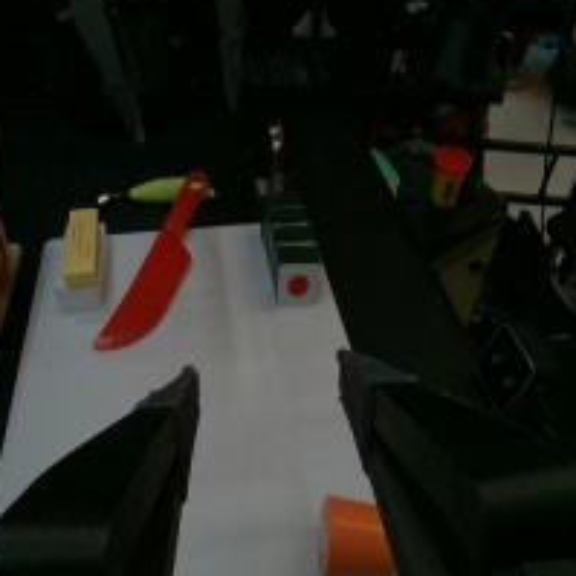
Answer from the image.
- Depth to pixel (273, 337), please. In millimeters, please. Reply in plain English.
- Pixel (273, 337) appears at a camera distance of 392mm.
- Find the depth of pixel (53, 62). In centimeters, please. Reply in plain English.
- The camera is separated from pixel (53, 62) by 62.2cm.
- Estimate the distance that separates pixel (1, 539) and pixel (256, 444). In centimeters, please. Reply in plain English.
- Going straight from pixel (1, 539) to pixel (256, 444) covers 26.7cm.
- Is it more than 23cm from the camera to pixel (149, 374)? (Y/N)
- Y
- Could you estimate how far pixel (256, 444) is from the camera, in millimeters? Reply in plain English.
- In this image, the depth of pixel (256, 444) is roughly 327mm.
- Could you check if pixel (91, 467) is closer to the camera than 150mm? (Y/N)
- Y
